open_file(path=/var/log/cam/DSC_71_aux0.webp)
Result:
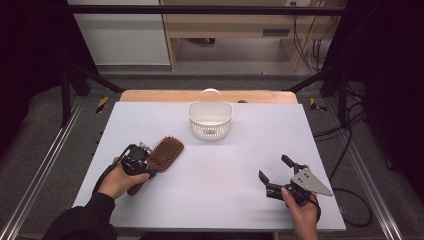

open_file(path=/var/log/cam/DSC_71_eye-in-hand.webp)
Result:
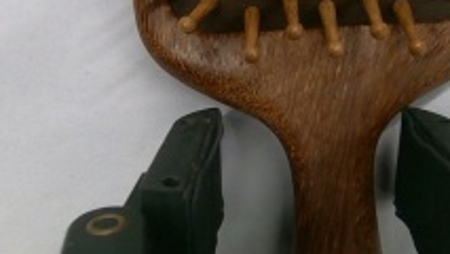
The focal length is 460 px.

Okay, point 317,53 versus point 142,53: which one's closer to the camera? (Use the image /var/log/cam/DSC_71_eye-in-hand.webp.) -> point 317,53
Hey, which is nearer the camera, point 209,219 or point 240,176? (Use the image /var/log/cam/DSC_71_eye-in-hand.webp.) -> point 209,219
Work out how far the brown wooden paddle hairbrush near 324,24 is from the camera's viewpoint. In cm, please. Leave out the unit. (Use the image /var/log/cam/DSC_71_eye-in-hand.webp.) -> 8.0
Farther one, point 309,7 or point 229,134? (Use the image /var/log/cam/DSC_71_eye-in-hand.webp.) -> point 229,134
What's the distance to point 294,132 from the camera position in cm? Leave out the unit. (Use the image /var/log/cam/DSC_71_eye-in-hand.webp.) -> 8.4
